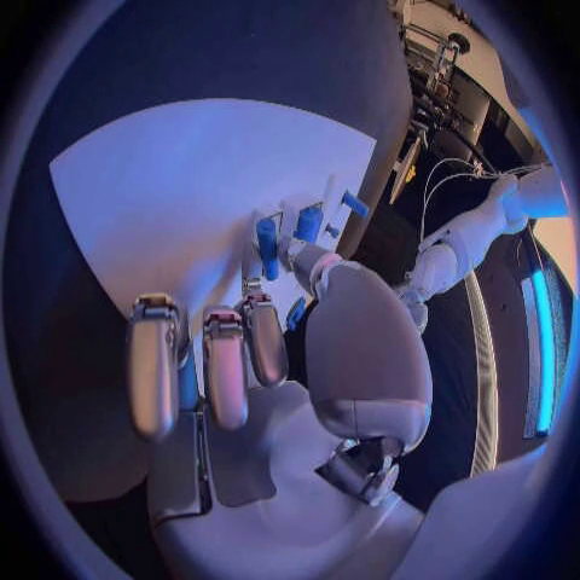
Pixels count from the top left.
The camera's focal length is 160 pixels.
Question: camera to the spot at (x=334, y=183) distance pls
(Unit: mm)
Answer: approximately 195 mm

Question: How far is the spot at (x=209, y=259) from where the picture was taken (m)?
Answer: approximately 0.112 m

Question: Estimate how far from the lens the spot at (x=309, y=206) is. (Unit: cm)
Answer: approximately 14.5 cm

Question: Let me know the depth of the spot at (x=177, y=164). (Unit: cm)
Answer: approximately 6.2 cm

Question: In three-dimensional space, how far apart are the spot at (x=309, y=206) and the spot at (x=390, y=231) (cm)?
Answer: approximately 212.8 cm

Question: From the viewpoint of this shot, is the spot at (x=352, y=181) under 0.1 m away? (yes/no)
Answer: no

